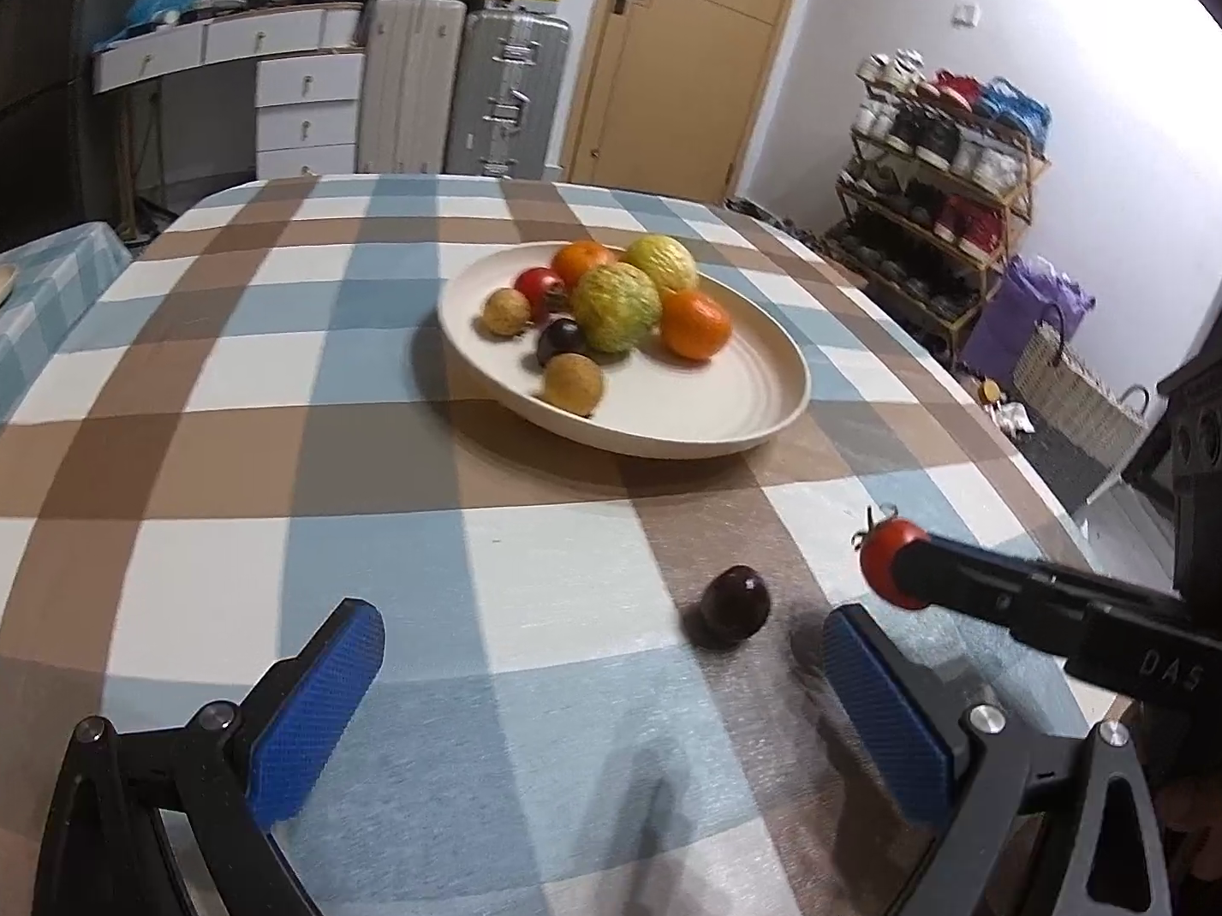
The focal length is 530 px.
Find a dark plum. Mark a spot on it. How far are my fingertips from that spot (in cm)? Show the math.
Where the fingertips would meet: at (601, 588), depth ≈ 13.1 cm
Dark plum: at (735, 603), depth ≈ 16.1 cm
Ahead = object depth − fingertip depth = 16.1 − 13.1 = 3.0 cm
Right of the fingertips ≈ 4.3 cm
Down from the fingertips ≈ 1.4 cm
Distance = √(ahead² + right² + down²) = √(3.0² + 4.3² + 1.4²) = 5.4 cm
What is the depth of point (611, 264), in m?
0.262
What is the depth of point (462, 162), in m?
1.526
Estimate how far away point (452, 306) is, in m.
0.254
